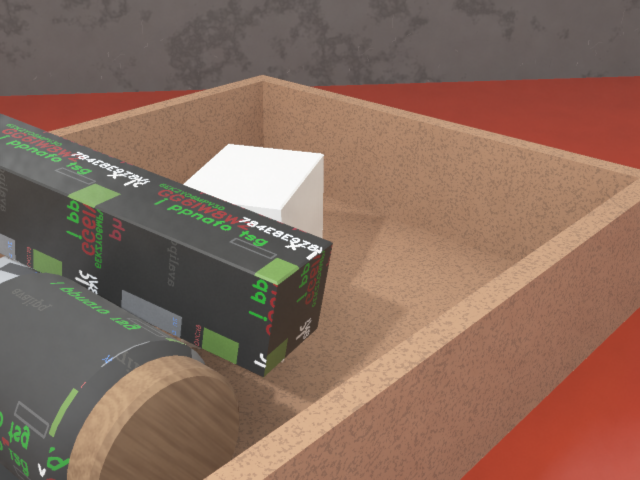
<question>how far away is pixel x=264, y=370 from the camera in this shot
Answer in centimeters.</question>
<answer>31.5 centimeters</answer>
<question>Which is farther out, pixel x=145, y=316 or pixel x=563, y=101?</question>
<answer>pixel x=563, y=101</answer>
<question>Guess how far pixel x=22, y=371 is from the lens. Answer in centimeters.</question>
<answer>27.8 centimeters</answer>
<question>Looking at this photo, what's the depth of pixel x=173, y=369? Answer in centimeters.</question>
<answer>27.1 centimeters</answer>
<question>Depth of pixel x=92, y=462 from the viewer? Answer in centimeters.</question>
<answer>25.3 centimeters</answer>
